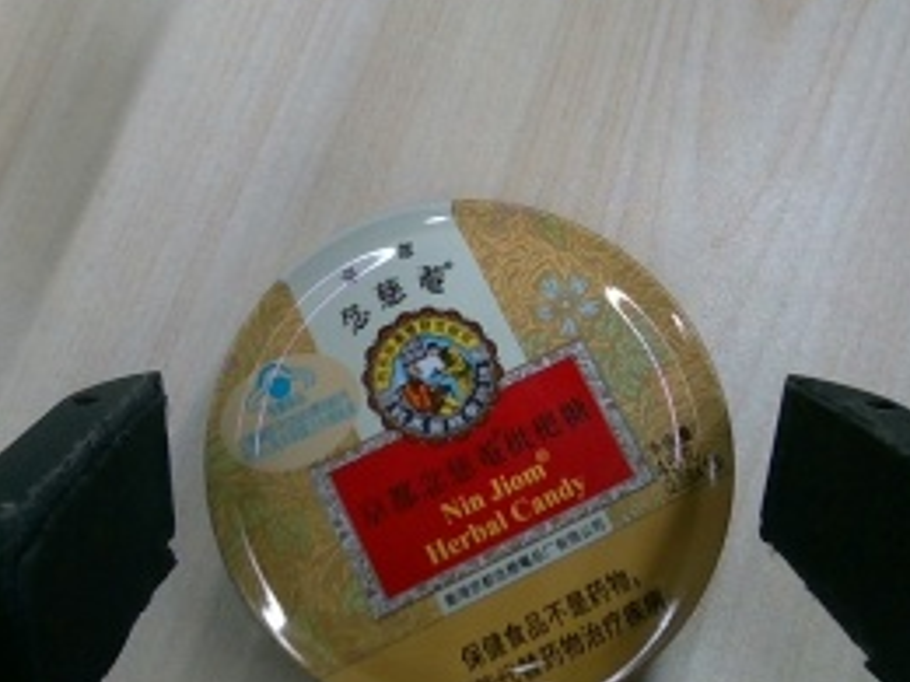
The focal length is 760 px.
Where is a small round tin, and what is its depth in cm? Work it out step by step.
Location: (470, 428)
Opposite edges: (320, 255), (621, 677)
Apparent size = sqrt((621 - 320)**2 + (677 - 255)**2) = 518 px
True size ~ 6.8 cm
Depth = focal length * true size / apparent size = 760 * 6.8 / 518 = 10.0 cm
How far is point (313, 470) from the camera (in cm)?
10.0
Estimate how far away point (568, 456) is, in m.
0.100
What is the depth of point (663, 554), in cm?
9.8
